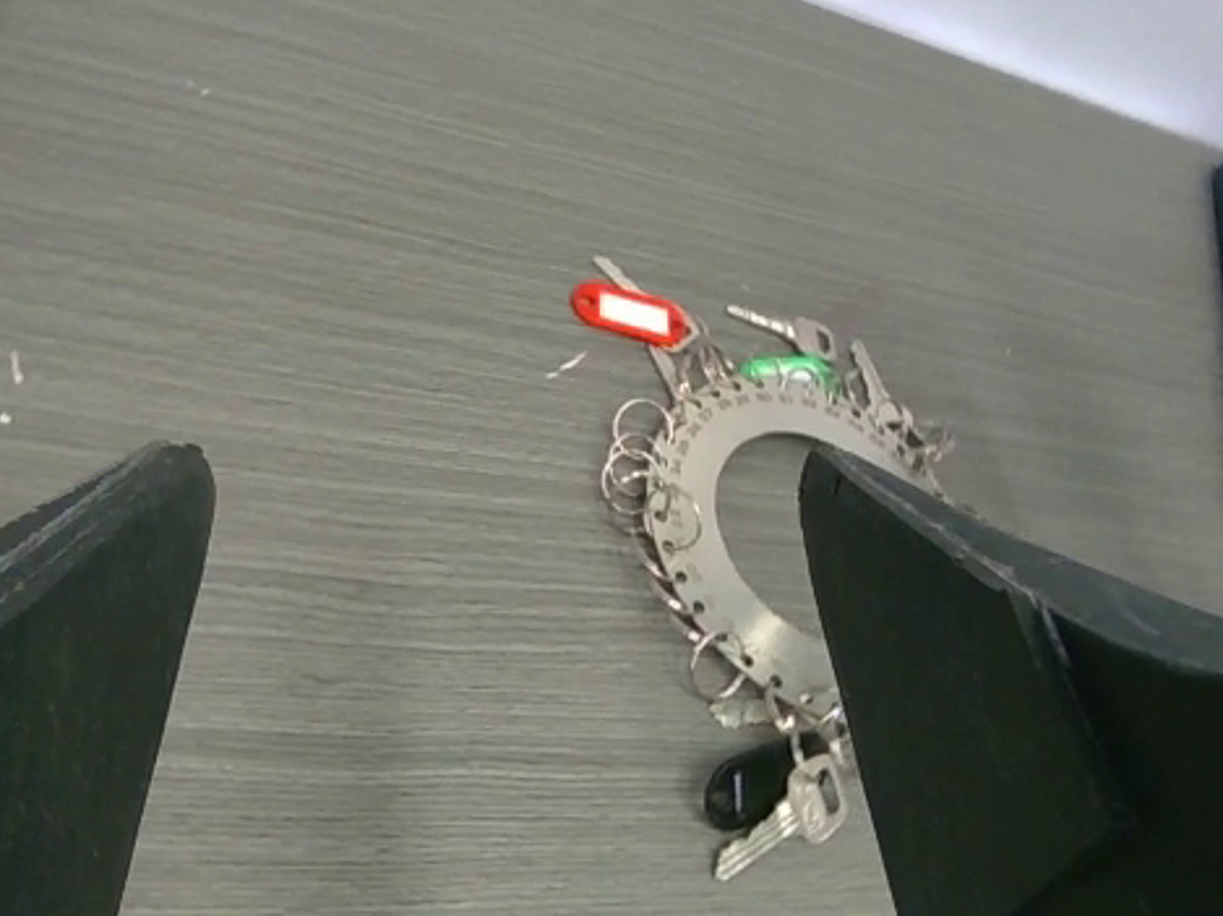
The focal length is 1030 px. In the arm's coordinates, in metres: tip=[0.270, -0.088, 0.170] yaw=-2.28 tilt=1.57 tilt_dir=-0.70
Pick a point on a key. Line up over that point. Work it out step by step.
Key: pixel (807, 815)
Spot straight below the gripper: (280, 788)
Error right in the image ≈ 0.160 m
Error up in the image ≈ 0.009 m, ignoring height (the point only appears below the landing spot because of the viewpoint)
Image right, in the arm's axes = (cos(yaw), sin(yaw)) = (cos(-2.28), sin(-2.28)) = (-0.651, -0.759)
Image up, in the arm's axes = (-sin(yaw), cos(yaw)) = (0.759, -0.651)
Move = error right * image right + error up * image up = 0.160 * (-0.651, -0.759) + 0.009 * (0.759, -0.651) = (-0.097, -0.127) m
New position = tip + move = (0.270, -0.088) + (-0.097, -0.127) = (0.173, -0.215) m
Distance to move = sqrt((-0.097)^2 + (-0.127)^2) = 0.160 m
Already lined up (within 0.02 m)? 0.160 >= 0.02, so no
